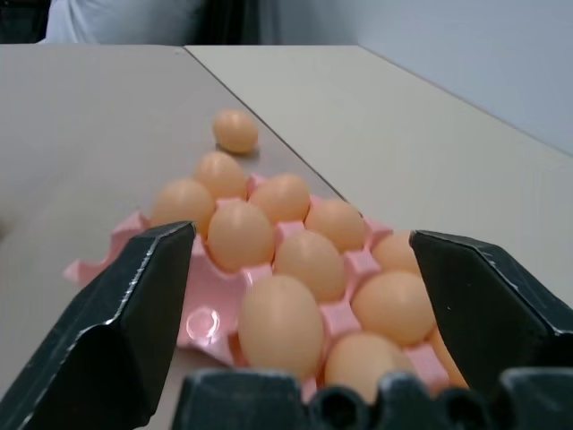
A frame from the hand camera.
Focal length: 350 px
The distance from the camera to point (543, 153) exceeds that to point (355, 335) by 32.2 centimetres.
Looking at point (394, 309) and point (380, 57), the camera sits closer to point (394, 309).
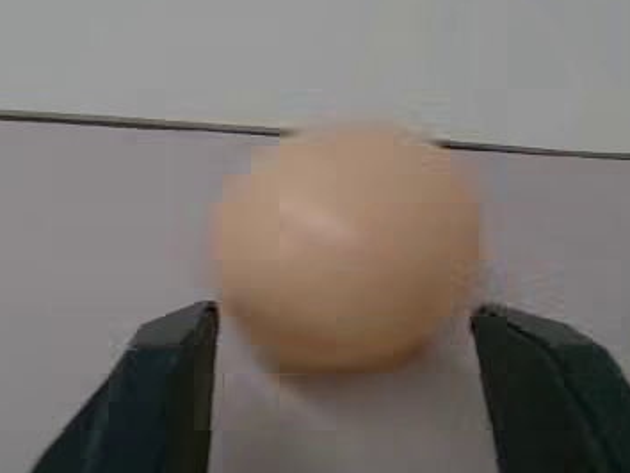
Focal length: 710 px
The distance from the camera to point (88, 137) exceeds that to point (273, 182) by 4.2 centimetres.
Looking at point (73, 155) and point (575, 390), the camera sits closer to point (575, 390).
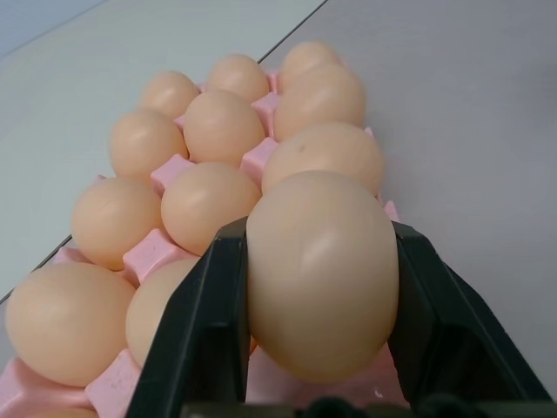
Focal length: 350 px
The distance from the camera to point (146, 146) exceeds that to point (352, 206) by 9.1 centimetres.
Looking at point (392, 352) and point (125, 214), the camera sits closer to point (392, 352).
